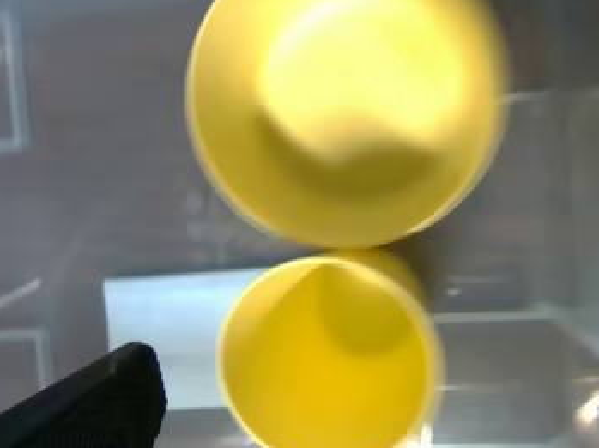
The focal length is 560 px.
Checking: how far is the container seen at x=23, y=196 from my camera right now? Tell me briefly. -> About 30.2 cm.
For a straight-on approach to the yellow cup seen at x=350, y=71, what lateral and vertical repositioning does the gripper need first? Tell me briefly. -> About 1.2 cm left and 1.5 cm up.
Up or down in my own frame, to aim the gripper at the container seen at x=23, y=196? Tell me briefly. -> Move the gripper down.
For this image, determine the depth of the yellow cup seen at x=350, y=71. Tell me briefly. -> I'd estimate 25.6 cm.
